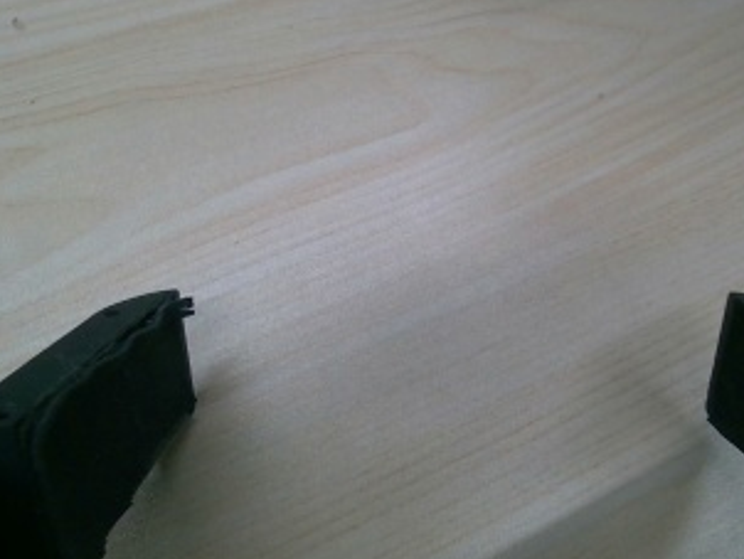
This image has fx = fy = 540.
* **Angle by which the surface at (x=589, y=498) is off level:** 0 degrees
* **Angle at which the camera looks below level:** 64 degrees
